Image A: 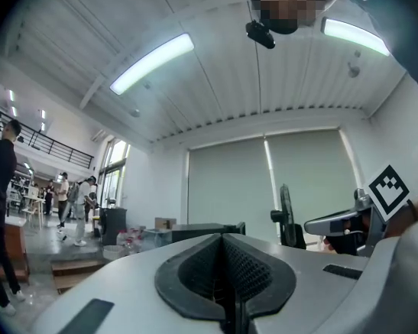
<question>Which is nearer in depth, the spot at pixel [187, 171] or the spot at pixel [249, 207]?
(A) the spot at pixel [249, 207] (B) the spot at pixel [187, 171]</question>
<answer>(A)</answer>
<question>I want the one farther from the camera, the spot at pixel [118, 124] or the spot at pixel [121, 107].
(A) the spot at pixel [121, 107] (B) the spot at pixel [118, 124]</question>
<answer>(B)</answer>
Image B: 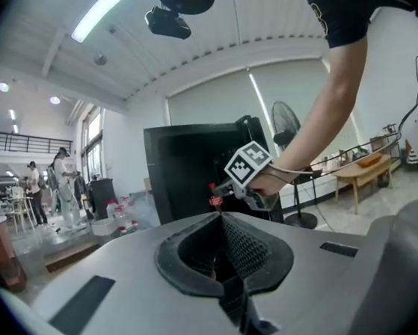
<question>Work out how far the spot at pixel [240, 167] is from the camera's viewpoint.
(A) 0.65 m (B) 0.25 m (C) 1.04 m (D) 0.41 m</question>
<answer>(B)</answer>
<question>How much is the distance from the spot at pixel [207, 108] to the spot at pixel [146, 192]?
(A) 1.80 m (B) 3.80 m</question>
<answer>(A)</answer>
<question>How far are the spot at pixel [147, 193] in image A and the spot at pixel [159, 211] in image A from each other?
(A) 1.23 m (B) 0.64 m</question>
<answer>(B)</answer>
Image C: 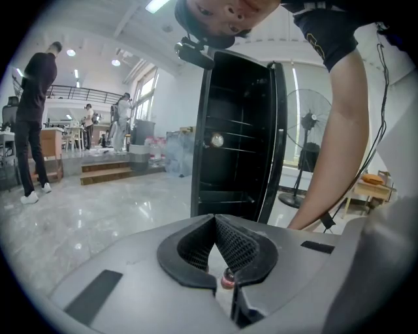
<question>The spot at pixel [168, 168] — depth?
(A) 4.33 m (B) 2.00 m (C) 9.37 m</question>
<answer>(B)</answer>
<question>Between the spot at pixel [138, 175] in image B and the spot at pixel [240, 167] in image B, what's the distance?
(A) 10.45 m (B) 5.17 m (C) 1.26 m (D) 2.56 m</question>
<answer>(D)</answer>
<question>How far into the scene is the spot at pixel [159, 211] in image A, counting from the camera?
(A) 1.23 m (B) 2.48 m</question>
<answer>(B)</answer>
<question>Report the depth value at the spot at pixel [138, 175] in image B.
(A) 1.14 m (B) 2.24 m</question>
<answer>(B)</answer>
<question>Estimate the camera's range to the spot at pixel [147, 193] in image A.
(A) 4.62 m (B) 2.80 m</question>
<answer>(B)</answer>
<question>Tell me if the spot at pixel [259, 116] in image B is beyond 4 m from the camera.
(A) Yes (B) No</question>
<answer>(B)</answer>
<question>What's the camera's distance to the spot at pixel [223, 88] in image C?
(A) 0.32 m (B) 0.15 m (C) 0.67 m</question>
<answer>(C)</answer>
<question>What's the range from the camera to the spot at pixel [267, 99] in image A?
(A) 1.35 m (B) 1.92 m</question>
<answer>(B)</answer>
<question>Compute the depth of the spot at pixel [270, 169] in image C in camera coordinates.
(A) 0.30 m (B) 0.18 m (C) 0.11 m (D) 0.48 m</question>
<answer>(D)</answer>
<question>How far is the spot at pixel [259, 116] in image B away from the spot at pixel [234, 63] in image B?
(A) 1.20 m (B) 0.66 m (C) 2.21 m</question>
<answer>(A)</answer>
